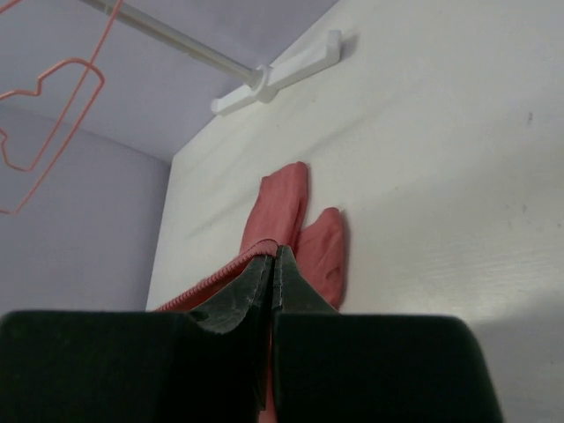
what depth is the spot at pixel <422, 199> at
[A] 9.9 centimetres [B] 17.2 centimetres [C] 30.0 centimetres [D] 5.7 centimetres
[C] 30.0 centimetres

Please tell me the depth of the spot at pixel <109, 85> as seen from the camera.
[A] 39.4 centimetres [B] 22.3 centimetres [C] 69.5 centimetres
[C] 69.5 centimetres

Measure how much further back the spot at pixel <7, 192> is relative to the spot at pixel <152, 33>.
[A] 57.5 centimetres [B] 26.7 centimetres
[B] 26.7 centimetres

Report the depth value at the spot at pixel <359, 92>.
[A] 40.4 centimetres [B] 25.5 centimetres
[A] 40.4 centimetres

